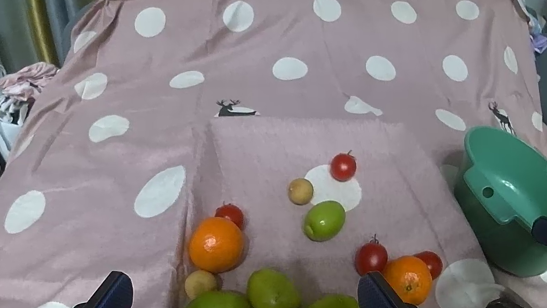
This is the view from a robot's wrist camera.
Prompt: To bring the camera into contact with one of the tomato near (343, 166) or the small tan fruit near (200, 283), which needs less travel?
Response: The small tan fruit.

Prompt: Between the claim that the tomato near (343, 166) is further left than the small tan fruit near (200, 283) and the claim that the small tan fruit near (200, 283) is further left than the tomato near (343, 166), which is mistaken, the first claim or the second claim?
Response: The first claim.

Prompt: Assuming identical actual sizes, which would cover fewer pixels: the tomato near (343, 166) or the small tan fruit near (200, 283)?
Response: The tomato.

